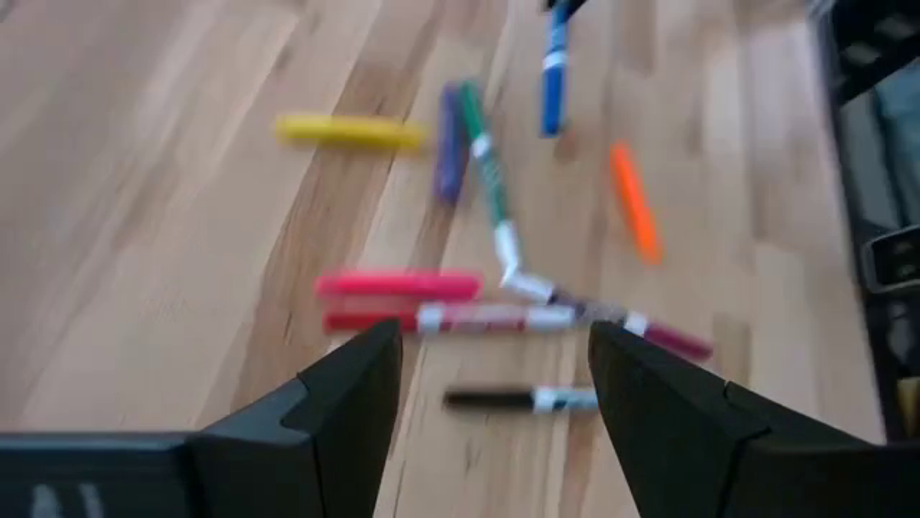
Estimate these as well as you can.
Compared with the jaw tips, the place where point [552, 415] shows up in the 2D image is lower.
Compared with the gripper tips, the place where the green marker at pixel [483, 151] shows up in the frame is higher.
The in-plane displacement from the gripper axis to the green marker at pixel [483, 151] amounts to 0.002 metres to the right and 0.021 metres up.
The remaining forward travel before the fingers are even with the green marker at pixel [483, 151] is 0.209 metres.
